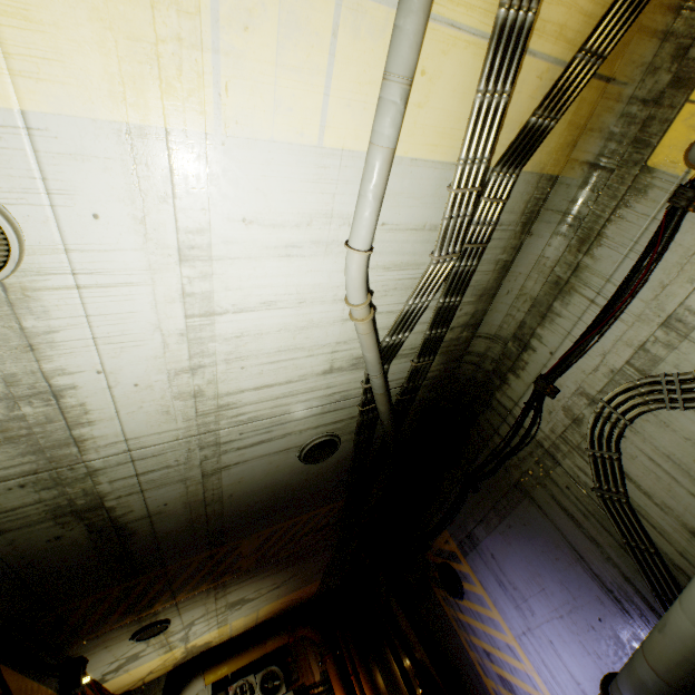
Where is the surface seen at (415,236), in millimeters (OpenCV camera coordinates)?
(839, -1365, 4359)

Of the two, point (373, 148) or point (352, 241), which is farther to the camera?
point (352, 241)

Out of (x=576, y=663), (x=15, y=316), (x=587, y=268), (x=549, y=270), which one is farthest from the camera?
(x=576, y=663)

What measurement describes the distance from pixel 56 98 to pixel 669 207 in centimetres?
584

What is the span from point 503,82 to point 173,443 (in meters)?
5.65

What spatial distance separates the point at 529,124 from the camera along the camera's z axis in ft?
12.8

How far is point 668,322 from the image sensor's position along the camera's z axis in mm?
4303

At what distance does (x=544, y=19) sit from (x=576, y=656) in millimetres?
9021

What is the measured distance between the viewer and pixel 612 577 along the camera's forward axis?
537 centimetres

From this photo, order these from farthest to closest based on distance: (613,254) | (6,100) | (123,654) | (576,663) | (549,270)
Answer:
1. (123,654)
2. (576,663)
3. (549,270)
4. (613,254)
5. (6,100)

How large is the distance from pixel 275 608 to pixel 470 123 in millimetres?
14932

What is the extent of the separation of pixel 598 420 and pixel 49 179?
671cm

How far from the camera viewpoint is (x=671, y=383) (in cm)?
433

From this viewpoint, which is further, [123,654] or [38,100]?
[123,654]

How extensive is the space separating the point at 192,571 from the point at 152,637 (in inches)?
119

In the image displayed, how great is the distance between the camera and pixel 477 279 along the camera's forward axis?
5.44m

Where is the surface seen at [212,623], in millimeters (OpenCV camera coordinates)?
(-3951, 8031, 10494)

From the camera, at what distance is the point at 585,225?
4.96 metres

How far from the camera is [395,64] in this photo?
110 inches

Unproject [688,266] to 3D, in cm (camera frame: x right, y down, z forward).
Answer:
(391, -93, 407)

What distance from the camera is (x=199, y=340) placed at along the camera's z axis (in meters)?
3.96

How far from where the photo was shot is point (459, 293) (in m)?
5.33

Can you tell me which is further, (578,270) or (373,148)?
(578,270)
